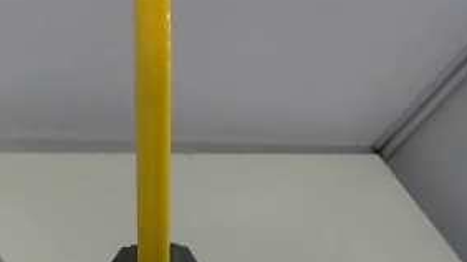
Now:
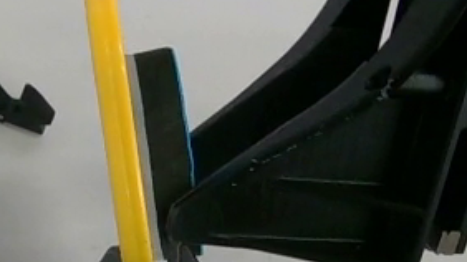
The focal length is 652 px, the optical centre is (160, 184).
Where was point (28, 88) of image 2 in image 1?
out of view
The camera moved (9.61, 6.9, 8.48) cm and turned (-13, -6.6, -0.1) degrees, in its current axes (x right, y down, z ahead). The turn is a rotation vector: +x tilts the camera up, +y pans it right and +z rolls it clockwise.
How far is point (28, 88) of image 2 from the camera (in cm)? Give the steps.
Same point in image 1: out of view, so can't triangulate
Depth ≈ 44.2 cm
